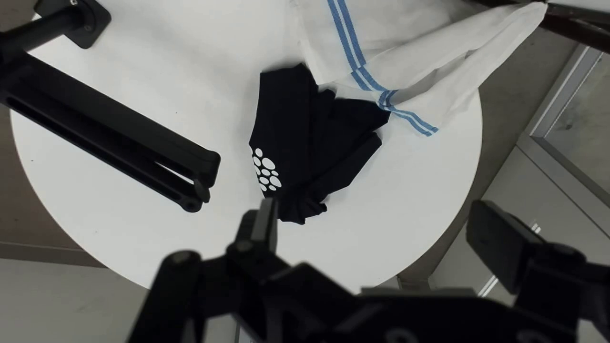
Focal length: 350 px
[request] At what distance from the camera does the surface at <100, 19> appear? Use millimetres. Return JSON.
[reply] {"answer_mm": 549}
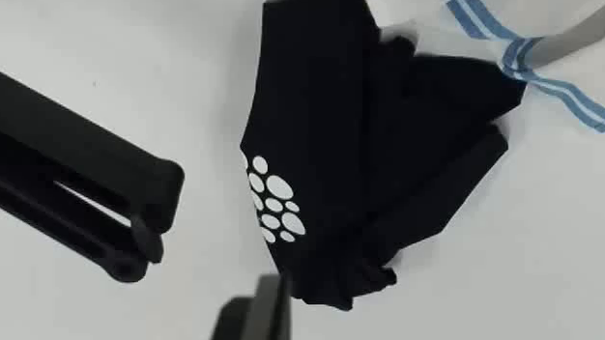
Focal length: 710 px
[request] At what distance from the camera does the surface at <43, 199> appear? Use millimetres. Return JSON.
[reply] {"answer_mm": 435}
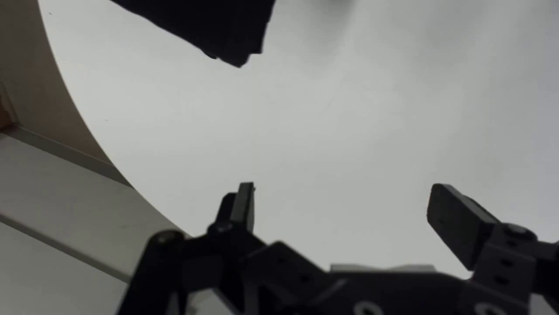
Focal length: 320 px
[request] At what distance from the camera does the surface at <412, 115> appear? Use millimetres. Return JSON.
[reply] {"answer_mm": 441}
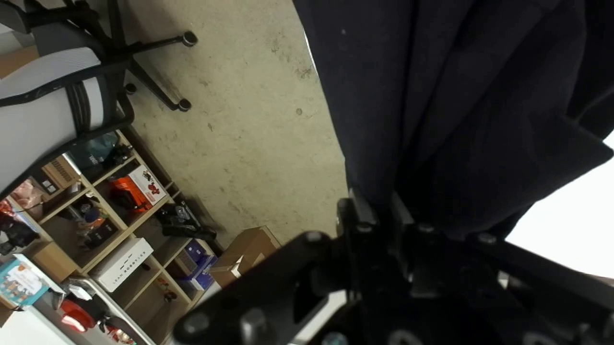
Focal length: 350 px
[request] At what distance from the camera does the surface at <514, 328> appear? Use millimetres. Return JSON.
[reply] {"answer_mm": 75}
